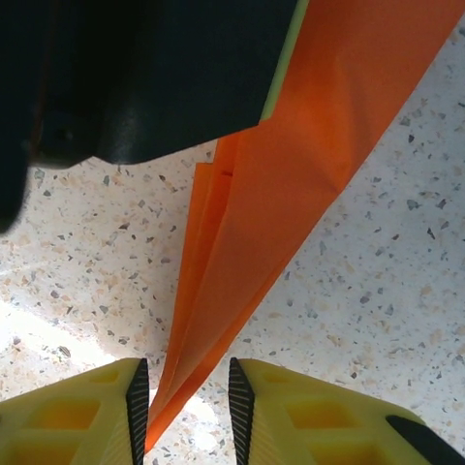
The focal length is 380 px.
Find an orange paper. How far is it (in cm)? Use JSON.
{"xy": [363, 52], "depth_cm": 10.8}
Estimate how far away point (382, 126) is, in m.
0.11
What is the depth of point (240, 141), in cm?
11.2
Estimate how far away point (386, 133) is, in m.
0.12
